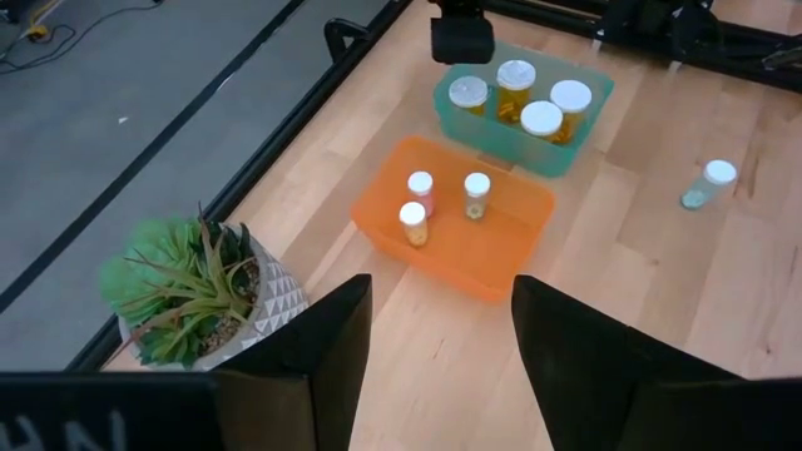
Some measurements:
Query: An instruction says 'move ___ from the small white-capped medicine bottle at (719, 174) to reach the round white cap at (572, 94)' in the camera's view. Which word would make it wrong, right or left?
Result: right
Query: Placing a thin print of this photo face up on a lightbox and looking down, which side would the small white-capped medicine bottle at (719, 174) appear on: right or left?
Result: right
Query: With x growing to the right, is centre_x minus the round white cap at (572, 94)'s x greater than zero?
Result: no
